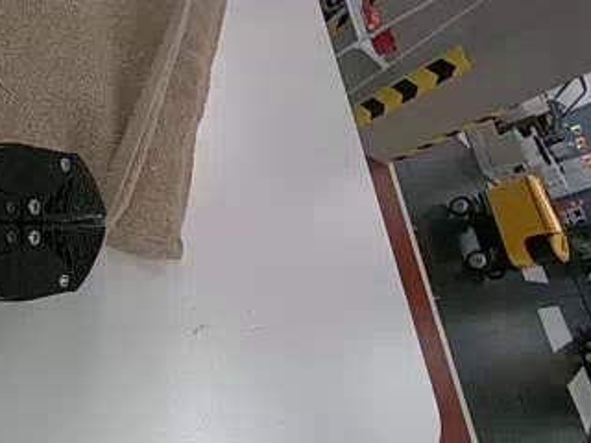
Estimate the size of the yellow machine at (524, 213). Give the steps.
Physical size ~ 67.9 cm
Endpoints: (513, 182), (541, 258)
Size in the image = sqrt((541 - 513)**2 + (258 - 182)**2) = 81 px
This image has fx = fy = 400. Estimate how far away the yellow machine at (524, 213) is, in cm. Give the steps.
Depth = focal length * physical size / size in the image = 400 * 67.9 / 81 = 335.3 cm
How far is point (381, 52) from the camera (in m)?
2.049
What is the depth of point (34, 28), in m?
0.234
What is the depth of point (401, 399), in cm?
39.2
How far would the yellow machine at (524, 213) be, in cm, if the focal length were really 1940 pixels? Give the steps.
Depth = focal length * physical size / size in the image = 1940 * 67.9 / 81 = 1626.2 cm
